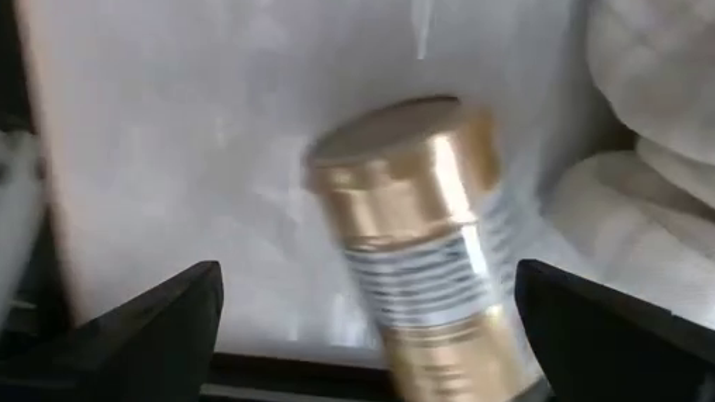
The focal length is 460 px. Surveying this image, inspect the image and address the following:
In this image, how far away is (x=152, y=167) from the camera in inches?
7.38

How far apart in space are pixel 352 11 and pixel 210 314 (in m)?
0.12

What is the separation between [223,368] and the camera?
8.87 inches

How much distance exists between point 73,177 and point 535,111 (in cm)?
19.1

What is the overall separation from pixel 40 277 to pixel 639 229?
0.24 meters

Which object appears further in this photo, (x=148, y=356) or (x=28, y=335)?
(x=28, y=335)

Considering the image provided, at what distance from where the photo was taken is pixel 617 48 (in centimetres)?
14.7

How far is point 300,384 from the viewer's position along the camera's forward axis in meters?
0.22

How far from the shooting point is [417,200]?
0.14 m

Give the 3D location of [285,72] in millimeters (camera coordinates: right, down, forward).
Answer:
(-28, -49, 172)

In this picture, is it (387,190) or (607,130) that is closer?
(387,190)

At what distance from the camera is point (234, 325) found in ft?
0.72

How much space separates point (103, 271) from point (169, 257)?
0.112ft

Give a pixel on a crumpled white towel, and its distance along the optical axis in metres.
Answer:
[674, 101], 0.125 metres

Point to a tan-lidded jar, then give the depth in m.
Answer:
(427, 250), 0.142 m

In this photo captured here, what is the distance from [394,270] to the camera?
14.5 cm

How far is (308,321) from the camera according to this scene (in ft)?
0.71

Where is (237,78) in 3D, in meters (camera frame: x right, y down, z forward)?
(-0.046, -0.047, 0.173)
